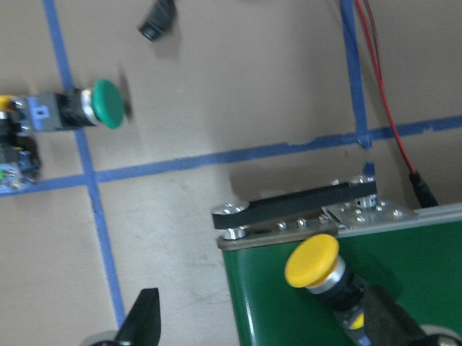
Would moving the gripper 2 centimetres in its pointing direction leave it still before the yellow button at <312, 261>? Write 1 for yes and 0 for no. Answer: 1
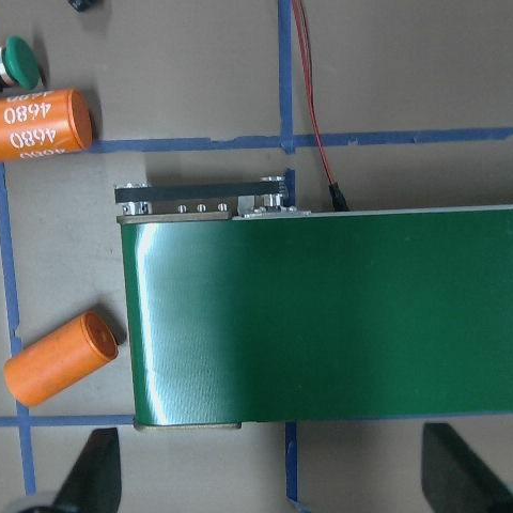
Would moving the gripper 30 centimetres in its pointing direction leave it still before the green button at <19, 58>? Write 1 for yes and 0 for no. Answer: 0
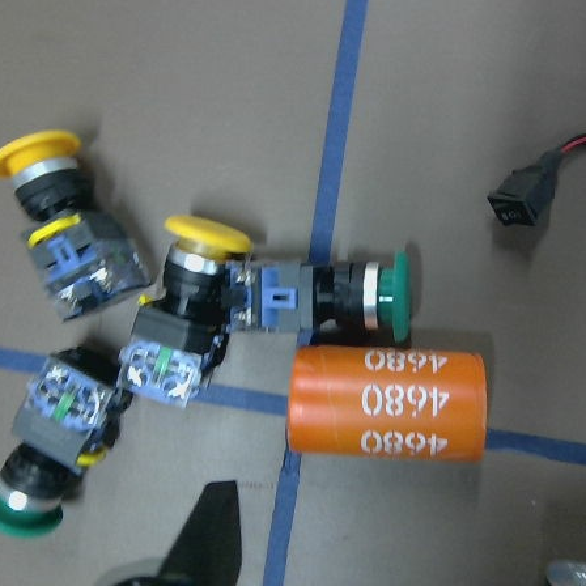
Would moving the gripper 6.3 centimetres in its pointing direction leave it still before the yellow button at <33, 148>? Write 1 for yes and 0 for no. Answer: 1
